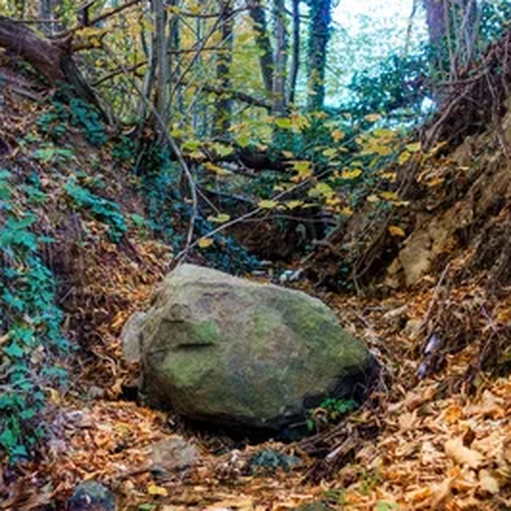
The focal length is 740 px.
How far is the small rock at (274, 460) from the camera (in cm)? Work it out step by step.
Endpoints: (248, 461), (299, 460)
Actual span ≈ 27.6 cm
Apparent span = √((299 - 248)² + (461 - 460)²) = 51 px
Distance = focal length × actual span / apparent span = 740 × 27.6 / 51 = 400.5 cm
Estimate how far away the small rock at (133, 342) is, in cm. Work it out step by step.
Endpoints: (137, 311), (129, 365)
Actual span ≈ 39.1 cm
Apparent span = √((137 - 129)² + (365 - 311)²) = 55 px
Distance = focal length × actual span / apparent span = 740 × 39.1 / 55 = 526.1 cm
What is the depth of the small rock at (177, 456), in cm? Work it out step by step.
Endpoints: (148, 457), (200, 457)
Actual span ≈ 29.0 cm
Apparent span = 200 - 148 = 52 px
Distance = focal length × actual span / apparent span = 740 × 29.0 / 52 = 412.7 cm
